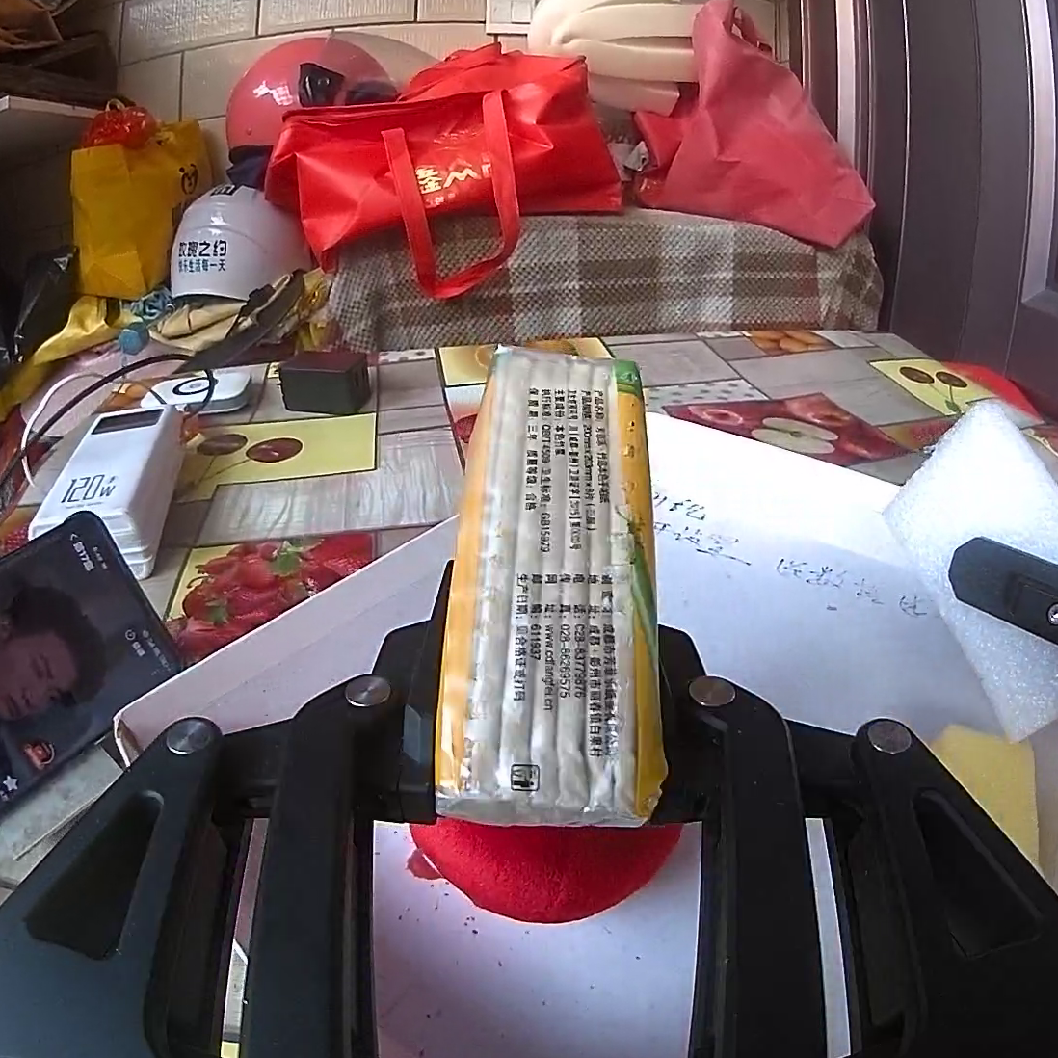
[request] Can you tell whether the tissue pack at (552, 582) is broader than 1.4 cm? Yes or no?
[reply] yes
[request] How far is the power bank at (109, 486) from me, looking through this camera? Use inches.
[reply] It's 9.9 in away.
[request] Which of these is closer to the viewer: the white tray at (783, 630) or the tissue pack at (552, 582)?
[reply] The tissue pack, by the look of it.
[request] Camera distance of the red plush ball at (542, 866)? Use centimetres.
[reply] 10.0 cm.
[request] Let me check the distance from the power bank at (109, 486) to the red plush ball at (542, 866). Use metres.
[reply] That's roughly 0.278 m.
